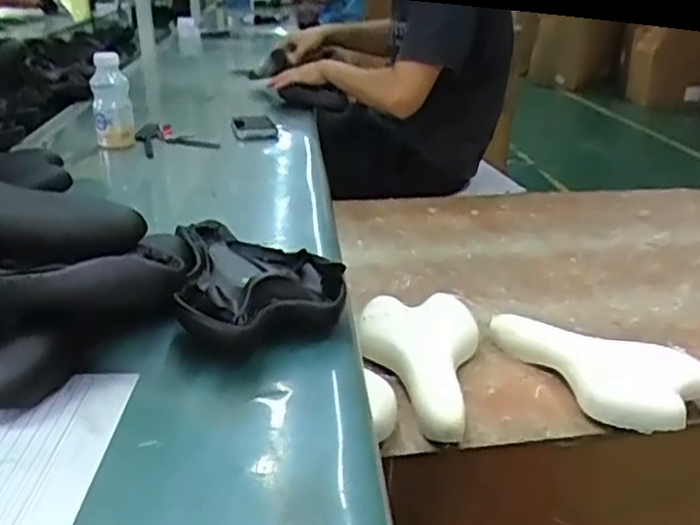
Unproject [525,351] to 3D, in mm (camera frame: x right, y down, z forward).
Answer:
(229, 116, 898)

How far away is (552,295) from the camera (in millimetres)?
1123

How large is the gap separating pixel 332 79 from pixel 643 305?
3.006 feet

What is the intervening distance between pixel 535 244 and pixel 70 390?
1.028 meters

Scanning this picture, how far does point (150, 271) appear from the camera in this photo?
0.532 m

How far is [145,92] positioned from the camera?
2.431 metres

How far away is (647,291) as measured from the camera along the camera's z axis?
110.3 cm

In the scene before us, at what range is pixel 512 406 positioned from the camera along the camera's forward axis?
2.638ft

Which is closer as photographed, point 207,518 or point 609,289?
point 207,518

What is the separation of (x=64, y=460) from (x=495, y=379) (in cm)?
54.0

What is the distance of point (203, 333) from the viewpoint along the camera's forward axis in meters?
0.591

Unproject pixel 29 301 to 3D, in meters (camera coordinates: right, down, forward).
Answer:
(-0.256, 0.031, 0.550)

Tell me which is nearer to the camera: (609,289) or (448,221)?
(609,289)

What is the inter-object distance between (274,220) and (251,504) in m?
0.886

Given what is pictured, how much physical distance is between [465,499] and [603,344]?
0.847 ft

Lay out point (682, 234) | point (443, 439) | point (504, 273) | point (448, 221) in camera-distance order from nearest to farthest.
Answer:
1. point (443, 439)
2. point (504, 273)
3. point (682, 234)
4. point (448, 221)

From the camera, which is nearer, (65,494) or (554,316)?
(65,494)

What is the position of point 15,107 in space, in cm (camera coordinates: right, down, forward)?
(-69.9, -32.4, 144.0)

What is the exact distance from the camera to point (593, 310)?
3.497ft

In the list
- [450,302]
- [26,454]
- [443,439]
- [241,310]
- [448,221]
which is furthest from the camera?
[448,221]

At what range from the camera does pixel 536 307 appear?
1105mm

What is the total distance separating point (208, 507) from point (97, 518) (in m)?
0.068

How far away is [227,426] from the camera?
50.4 centimetres
